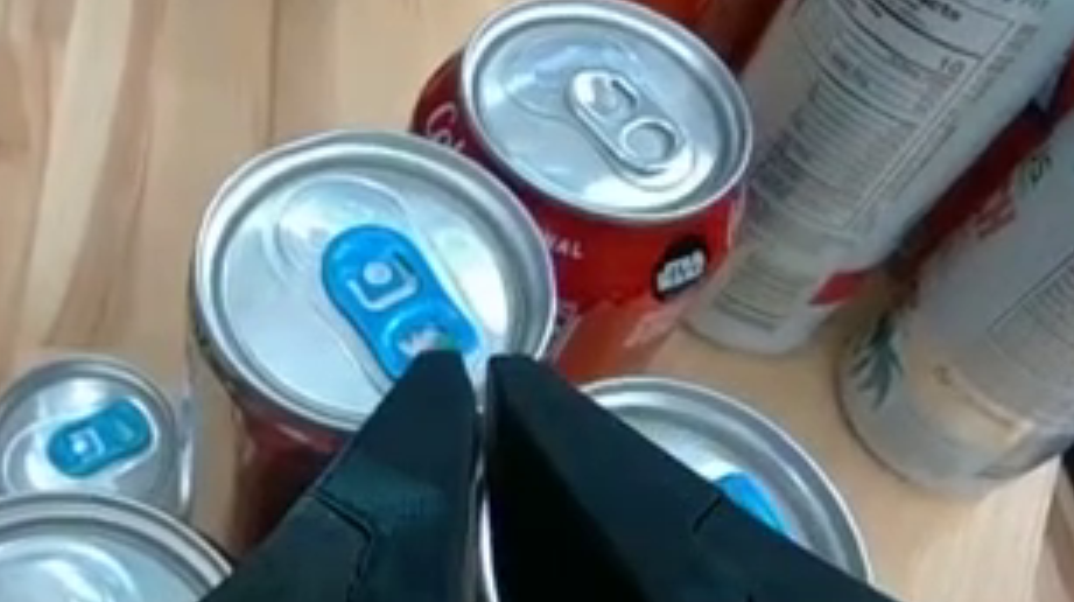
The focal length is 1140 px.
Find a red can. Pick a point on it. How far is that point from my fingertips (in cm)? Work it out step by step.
Where the fingertips would meet: at (506, 411), depth ≈ 10.9 cm
Red can: at (582, 92), depth ≈ 20.7 cm
Forward = object depth - fingertip depth = 20.7 - 10.9 = 9.8 cm
Right of the fingertips ≈ 2.3 cm
Down from the fingertips ≈ -4.1 cm
Distance = √(forward² + right² + down²) = √(9.8² + 2.3² + (-4.1)²) = 10.9 cm
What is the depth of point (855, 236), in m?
0.276
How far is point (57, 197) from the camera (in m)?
0.496
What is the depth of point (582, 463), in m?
0.081
